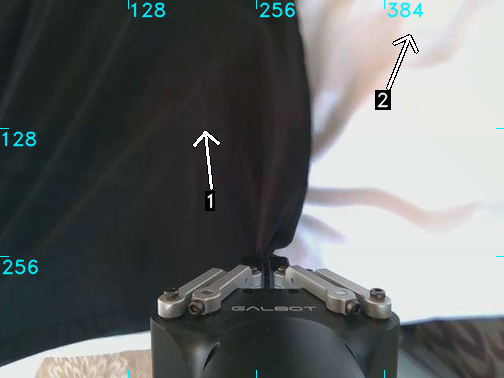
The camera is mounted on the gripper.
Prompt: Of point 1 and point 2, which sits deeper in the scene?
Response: Point 1

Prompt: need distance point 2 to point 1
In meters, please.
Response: 0.160 m

